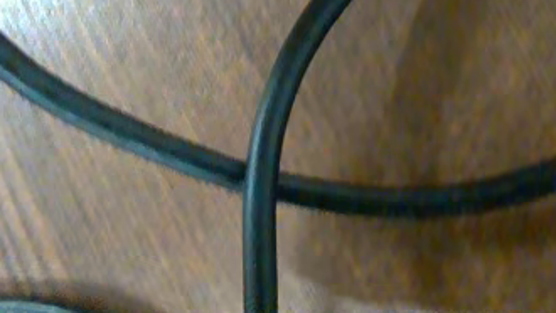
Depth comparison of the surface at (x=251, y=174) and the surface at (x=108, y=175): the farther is the surface at (x=108, y=175).
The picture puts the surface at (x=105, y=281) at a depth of 13.2cm.
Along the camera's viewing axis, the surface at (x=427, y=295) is 10.9cm out.
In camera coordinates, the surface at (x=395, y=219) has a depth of 11.0cm.
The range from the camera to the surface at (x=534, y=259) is 10.3cm.
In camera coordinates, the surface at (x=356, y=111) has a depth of 11.1cm.
